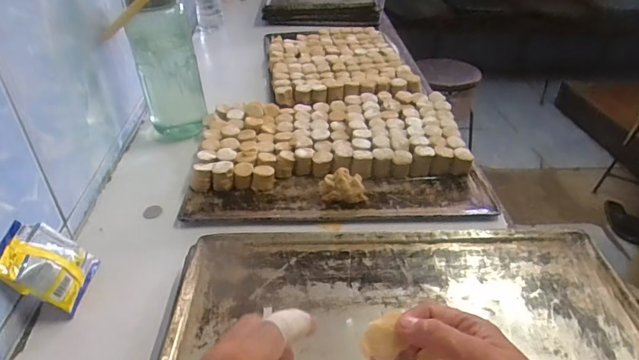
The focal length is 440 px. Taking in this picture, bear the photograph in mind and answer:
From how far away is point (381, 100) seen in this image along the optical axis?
82.6 centimetres

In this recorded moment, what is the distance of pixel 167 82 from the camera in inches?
30.22

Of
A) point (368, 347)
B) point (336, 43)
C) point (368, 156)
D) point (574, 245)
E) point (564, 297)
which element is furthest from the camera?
point (336, 43)

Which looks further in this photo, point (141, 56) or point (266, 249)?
point (141, 56)

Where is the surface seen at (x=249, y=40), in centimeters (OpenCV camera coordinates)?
(-22.2, -44.3, 138.7)

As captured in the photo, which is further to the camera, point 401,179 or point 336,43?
point 336,43

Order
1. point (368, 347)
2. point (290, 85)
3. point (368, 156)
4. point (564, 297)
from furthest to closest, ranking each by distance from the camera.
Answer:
1. point (290, 85)
2. point (368, 156)
3. point (564, 297)
4. point (368, 347)

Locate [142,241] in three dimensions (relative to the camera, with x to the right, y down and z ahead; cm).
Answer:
(-24.2, 8.4, 59.5)

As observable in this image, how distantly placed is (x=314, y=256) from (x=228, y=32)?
41.66 inches

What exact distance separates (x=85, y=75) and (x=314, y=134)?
1.209 ft

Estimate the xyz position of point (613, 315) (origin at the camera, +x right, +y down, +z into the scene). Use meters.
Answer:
(0.290, 0.134, 0.431)

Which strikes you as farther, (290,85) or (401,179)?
(290,85)

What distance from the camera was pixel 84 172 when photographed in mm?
650

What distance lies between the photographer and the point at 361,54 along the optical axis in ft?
3.455

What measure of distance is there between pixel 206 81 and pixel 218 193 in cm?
82.6

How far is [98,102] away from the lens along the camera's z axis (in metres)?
0.706

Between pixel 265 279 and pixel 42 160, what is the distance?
323mm

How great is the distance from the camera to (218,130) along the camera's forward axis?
2.479 feet

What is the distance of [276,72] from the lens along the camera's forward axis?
0.959 m

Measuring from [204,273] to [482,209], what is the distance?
393mm

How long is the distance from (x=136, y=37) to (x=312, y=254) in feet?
1.610

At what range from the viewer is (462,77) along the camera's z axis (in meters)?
1.722

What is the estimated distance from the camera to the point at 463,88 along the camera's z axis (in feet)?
5.618
